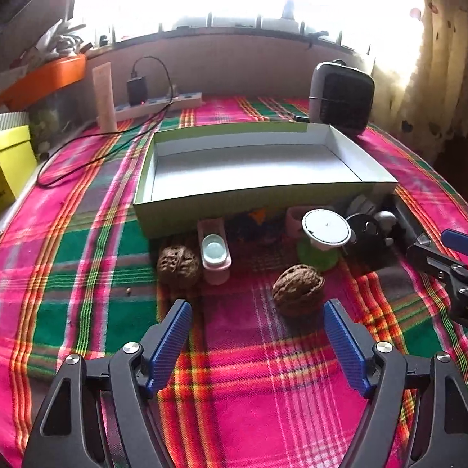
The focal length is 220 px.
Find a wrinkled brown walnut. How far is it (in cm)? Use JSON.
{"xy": [297, 291], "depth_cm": 11.7}
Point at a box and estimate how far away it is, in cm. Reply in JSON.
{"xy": [224, 169], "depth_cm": 23.0}
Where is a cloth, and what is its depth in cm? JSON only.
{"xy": [257, 392], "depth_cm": 9.9}
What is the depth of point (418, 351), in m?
0.113
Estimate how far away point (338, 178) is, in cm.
24.0
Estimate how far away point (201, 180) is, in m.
0.214
